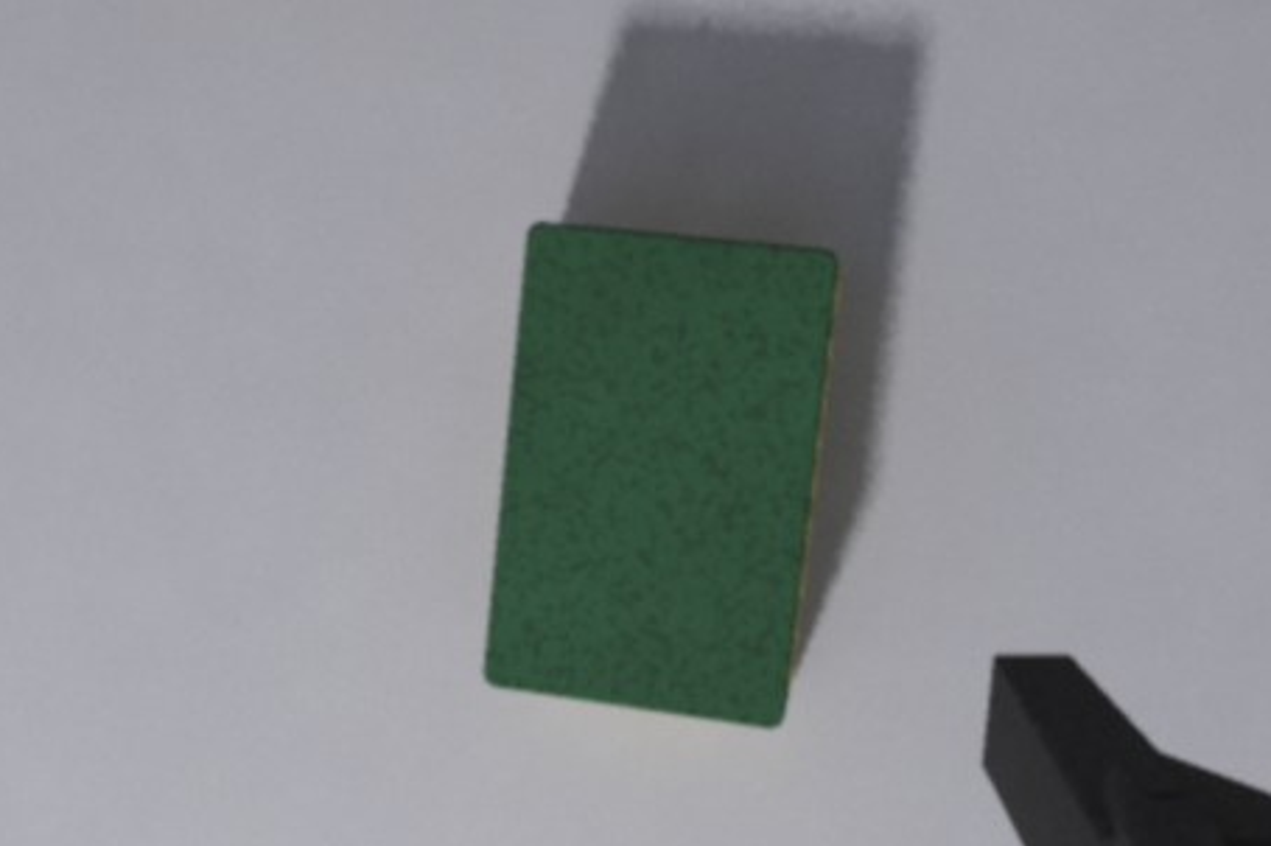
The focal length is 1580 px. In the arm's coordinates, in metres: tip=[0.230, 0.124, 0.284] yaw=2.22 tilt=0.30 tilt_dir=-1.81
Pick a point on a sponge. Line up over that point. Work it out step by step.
Sponge: pixel (662, 472)
Spot straight below the gripper: (698, 478)
Offset right in the image ≈ -0.009 m
Offset up in the image ≈ 0.002 m
Image right, in the arm's axes = (cos(yaw), sin(yaw)) = (cos(2.22), sin(2.22)) = (-0.605, 0.797)
Image up, in the arm's axes = (-sin(yaw), cos(yaw)) = (-0.797, -0.605)
Move = offset right * image right + offset up * image up = -0.009 * (-0.605, 0.797) + 0.002 * (-0.797, -0.605) = (0.004, -0.008) m
New position = tip + move = (0.230, 0.124) + (0.004, -0.008) = (0.234, 0.116) m
Length of the move = sqrt(0.004^2 + (-0.008)^2) = 0.009 m
Already lined up (within 0.02 m)? 0.009 < 0.02, so yes
